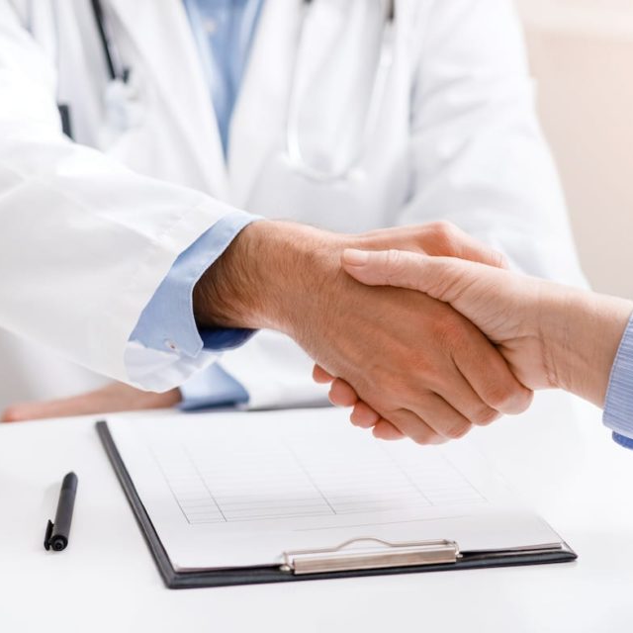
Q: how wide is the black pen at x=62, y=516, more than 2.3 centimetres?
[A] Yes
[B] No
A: B
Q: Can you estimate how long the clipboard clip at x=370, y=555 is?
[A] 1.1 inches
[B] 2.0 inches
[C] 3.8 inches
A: C
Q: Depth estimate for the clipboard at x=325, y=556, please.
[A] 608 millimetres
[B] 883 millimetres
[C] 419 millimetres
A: B
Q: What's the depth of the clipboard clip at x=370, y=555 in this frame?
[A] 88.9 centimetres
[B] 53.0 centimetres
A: A
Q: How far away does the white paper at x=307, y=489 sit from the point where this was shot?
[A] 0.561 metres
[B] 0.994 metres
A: B
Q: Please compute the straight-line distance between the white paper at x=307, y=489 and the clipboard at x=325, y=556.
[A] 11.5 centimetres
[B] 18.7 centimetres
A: A
